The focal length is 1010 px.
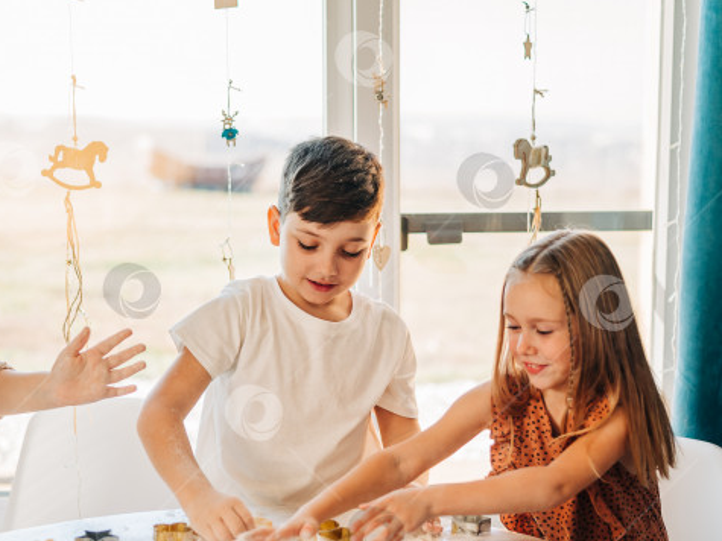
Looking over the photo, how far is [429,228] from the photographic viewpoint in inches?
87.1

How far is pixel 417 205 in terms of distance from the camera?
222cm

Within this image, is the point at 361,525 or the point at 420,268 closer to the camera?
the point at 361,525

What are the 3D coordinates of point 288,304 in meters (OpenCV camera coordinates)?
(-0.13, 0.06, 1.81)

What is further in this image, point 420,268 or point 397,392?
point 420,268

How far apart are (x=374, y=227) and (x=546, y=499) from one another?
589 mm

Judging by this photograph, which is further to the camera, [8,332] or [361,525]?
[8,332]

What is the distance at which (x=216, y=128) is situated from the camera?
2.14 metres

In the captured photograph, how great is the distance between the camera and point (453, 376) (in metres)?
2.33

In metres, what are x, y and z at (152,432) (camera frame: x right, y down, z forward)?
(-0.34, 0.27, 1.63)

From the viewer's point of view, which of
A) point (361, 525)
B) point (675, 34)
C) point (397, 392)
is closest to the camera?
point (361, 525)

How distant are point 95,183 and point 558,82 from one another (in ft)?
3.26

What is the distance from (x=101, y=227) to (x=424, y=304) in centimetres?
73

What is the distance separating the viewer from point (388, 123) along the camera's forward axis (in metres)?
2.17

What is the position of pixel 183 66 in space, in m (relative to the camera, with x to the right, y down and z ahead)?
(-0.37, -0.43, 2.12)

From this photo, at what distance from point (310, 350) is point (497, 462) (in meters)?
0.38

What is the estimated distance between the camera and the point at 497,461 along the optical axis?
172cm

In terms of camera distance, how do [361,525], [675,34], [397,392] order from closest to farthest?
[361,525]
[397,392]
[675,34]

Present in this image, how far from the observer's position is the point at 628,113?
7.32 feet

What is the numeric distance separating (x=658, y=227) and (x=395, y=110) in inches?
24.9

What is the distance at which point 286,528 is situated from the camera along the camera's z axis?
127cm

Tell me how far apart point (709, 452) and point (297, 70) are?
1.13 meters

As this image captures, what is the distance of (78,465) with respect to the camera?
1816 mm
